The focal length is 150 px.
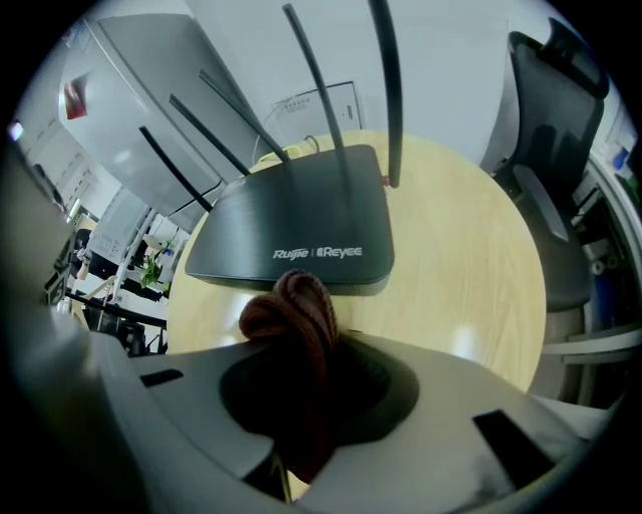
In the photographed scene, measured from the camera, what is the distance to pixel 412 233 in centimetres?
14.0

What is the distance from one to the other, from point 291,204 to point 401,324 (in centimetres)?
14.8

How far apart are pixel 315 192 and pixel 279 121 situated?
0.60 m

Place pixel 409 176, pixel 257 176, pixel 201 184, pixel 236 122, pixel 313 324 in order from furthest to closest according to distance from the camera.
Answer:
pixel 236 122 > pixel 201 184 > pixel 257 176 > pixel 409 176 > pixel 313 324

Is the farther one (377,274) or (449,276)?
(449,276)

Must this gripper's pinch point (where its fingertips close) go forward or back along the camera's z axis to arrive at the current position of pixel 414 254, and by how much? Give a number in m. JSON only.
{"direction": "forward", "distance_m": 0.024}

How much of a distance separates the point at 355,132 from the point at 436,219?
0.865ft

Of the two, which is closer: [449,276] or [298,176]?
[449,276]

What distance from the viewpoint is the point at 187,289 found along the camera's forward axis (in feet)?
0.68

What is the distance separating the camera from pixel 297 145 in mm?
317

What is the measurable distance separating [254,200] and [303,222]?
88 millimetres

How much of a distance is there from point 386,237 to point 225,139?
0.74 metres

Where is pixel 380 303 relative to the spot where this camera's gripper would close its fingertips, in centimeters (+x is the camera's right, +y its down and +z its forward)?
(5.7, -1.0, 1.5)

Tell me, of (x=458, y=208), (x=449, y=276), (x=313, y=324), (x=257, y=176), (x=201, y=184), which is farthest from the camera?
(x=201, y=184)

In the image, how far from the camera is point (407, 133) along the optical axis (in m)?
0.41

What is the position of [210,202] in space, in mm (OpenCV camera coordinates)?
(-456, -207, 514)

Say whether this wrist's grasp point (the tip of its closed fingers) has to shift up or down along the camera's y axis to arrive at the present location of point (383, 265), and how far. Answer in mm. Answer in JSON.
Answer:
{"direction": "up", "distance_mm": 45}

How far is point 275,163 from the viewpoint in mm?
301

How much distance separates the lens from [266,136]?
172 mm

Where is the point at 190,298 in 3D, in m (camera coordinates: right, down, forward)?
(-0.217, 0.075, 0.195)

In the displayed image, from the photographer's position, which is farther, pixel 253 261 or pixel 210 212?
pixel 210 212

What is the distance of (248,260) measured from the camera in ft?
0.42

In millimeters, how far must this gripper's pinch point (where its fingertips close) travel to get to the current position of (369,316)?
49

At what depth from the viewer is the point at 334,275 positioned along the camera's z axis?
9.8cm

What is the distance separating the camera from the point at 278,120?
18.63 inches

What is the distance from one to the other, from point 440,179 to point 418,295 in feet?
0.52

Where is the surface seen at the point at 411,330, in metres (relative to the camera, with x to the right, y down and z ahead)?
(0.072, 0.063, 0.104)
